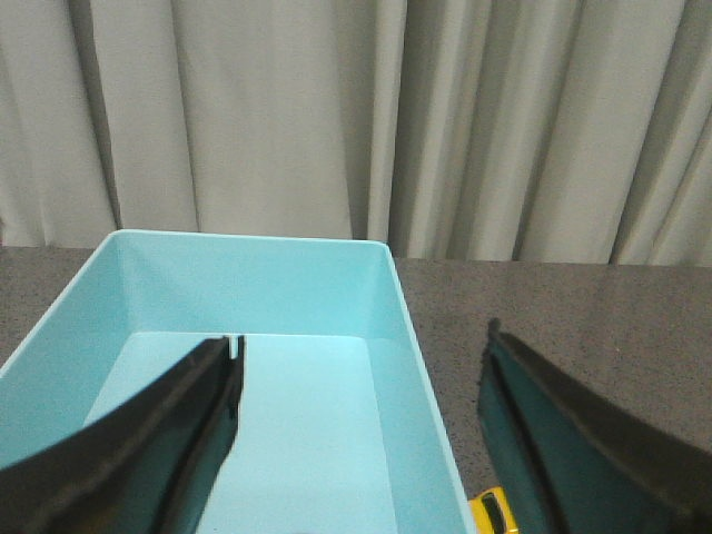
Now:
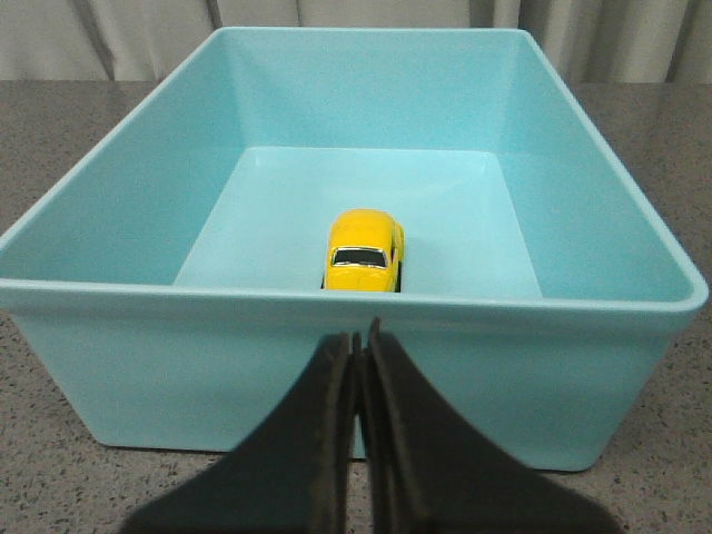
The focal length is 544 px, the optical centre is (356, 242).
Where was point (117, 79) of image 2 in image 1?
[5, 244]
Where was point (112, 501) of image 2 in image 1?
out of view
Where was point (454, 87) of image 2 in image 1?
[328, 284]
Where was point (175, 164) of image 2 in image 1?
[54, 383]
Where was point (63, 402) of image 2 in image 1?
out of view
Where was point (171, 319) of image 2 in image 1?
out of view
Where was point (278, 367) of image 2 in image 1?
out of view
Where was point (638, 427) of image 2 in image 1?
out of view
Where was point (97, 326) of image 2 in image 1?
out of view
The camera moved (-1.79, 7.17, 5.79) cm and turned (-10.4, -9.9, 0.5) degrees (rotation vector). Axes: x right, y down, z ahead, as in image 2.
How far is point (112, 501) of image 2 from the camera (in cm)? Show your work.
Same point in image 1: out of view, so can't triangulate
Depth by eye ≈ 22.4 cm
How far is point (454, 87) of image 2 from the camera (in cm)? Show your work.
Same point in image 1: (328, 284)
Lens distortion: small
Without the rotation = (328, 284) rotated by (10.4, 9.9, -0.5) degrees = (423, 185)
Disparity in y = 185 - 87 = 98 px
Pixels from centre = 185 - 242 = -57 px
Depth = (focal length · move down - pixels from centre · move ahead) / disparity = (544 · 7.17 - (-57) · 5.79) / 98 = (3900.48 - (-330.03)) / 98 = 4230.51 / 98 = 43.2 cm
